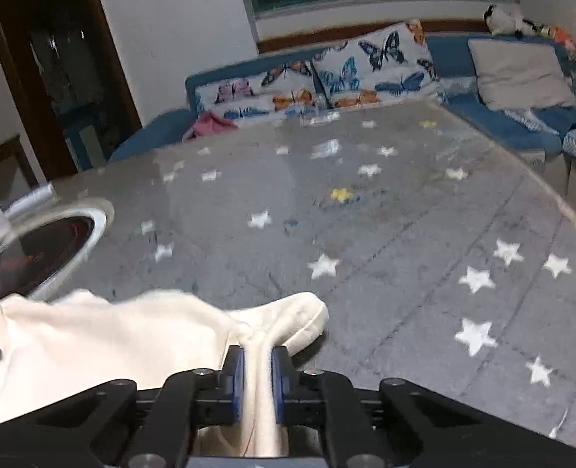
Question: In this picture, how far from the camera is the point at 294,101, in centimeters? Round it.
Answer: about 173 centimeters

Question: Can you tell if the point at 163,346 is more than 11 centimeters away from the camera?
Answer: yes

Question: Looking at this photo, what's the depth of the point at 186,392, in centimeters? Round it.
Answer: about 8 centimeters

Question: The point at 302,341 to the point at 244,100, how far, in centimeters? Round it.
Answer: about 173 centimeters

